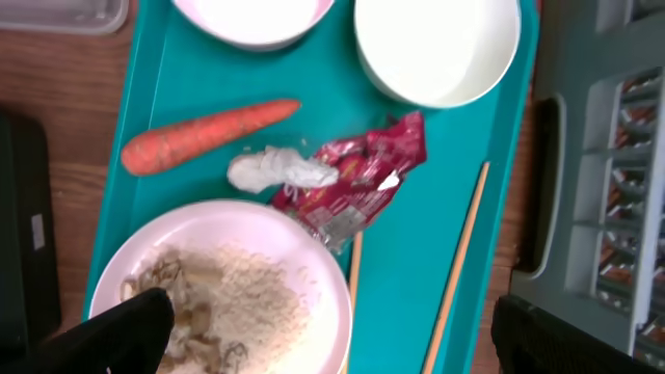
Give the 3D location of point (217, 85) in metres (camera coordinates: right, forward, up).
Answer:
(-0.088, 0.256, 0.078)

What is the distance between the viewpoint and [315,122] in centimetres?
26.7

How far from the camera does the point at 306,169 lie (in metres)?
0.240

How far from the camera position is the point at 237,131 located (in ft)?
0.796

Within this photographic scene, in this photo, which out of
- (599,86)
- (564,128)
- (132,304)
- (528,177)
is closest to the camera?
(132,304)

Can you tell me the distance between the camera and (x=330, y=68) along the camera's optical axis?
26.7cm

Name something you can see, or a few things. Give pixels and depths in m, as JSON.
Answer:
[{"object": "white plate", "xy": [311, 271], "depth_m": 0.258}, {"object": "crumpled white wrapper", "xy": [276, 169], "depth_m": 0.239}, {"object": "teal tray", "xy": [417, 239], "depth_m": 0.285}, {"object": "orange carrot", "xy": [208, 135], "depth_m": 0.236}, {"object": "shiny red wrapper", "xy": [357, 182], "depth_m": 0.252}]

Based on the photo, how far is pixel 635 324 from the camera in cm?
20.4

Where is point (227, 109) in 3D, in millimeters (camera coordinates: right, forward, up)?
(-81, 257, 60)

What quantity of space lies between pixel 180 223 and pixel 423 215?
191mm

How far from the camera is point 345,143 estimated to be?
0.868 ft

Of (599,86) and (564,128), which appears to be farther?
(564,128)

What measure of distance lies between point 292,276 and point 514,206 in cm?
20.6

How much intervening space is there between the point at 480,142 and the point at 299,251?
0.585 feet

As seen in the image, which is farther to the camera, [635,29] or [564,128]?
[564,128]

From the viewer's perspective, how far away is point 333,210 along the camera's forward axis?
0.808 feet

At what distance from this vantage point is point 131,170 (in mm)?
229

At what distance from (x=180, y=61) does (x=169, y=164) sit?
0.262 ft
